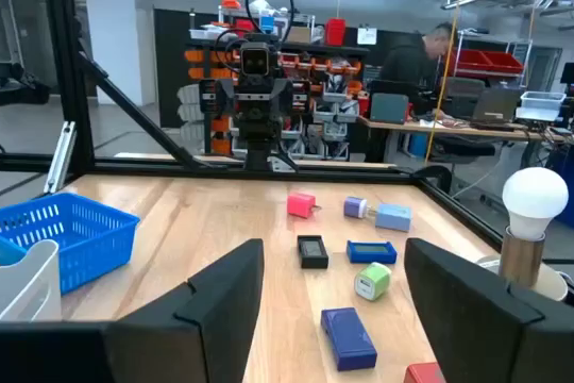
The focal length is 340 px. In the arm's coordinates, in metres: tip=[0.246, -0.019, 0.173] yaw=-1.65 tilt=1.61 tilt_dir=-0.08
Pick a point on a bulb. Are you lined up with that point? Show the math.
Bulb: pixel (536, 189)
Where the gripper would land, going straight down: below the image
Gap right in the image: about 0.230 m
Gap up in the image: about 0.228 m
Image right, in the arm's axes = (cos(yaw), sin(yaw)) = (cos(-1.65), sin(-1.65)) = (-0.079, -0.997)
Image up, in the arm's axes = (-sin(yaw), cos(yaw)) = (0.997, -0.079)
Move = gap right * image right + gap up * image up = 0.230 * (-0.079, -0.997) + 0.228 * (0.997, -0.079) = (0.209, -0.247) m
Goal = tip + move = (0.246, -0.019) + (0.209, -0.247) = (0.455, -0.266) m
Distance to move = sqrt(0.209^2 + (-0.247)^2) = 0.324 m
Lined up (within 0.02 m)? 0.324 >= 0.02, so no
